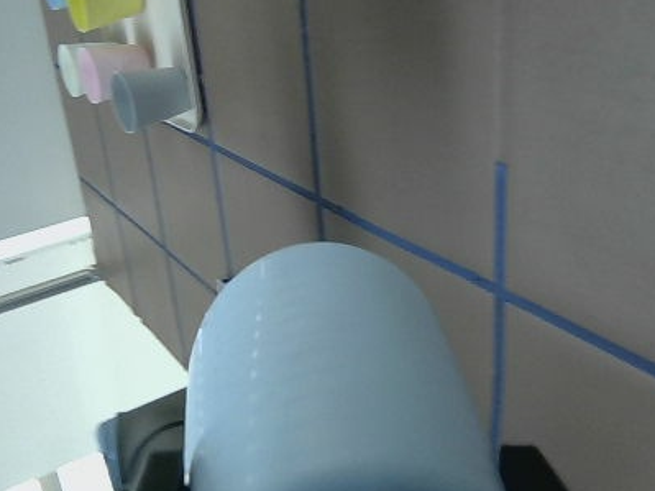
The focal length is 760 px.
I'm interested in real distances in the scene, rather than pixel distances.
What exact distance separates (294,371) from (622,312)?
0.396m

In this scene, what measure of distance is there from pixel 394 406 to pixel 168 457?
0.165 feet

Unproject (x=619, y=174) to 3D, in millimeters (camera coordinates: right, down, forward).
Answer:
(170, -41, 454)

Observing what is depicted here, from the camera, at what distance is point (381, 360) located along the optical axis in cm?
14.0

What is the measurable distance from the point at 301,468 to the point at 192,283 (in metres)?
1.067

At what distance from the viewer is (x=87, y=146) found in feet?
4.731

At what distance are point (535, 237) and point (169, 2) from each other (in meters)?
0.583

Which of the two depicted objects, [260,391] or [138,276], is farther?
[138,276]

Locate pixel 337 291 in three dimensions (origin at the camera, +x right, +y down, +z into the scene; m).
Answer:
(0.002, 0.010, 0.162)

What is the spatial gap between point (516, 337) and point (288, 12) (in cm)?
35.4

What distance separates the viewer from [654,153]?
43.0cm

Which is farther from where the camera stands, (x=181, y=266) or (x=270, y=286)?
(x=181, y=266)

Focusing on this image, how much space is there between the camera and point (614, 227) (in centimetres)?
47.0

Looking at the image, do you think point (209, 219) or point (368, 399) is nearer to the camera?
point (368, 399)

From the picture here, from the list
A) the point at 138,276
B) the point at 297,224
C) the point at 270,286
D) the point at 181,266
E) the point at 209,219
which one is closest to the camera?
the point at 270,286

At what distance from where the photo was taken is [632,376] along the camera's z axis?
1.623 feet

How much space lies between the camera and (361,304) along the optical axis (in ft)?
0.519

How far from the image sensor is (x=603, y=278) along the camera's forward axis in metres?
0.490

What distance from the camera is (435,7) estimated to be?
0.534 m

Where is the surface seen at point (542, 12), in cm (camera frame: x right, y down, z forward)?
(12.9, -14.0, 46.1)

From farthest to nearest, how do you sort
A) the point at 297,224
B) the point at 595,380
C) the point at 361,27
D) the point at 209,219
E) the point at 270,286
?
the point at 209,219
the point at 297,224
the point at 361,27
the point at 595,380
the point at 270,286

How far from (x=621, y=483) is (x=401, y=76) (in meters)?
0.329

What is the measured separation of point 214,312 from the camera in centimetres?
18.0
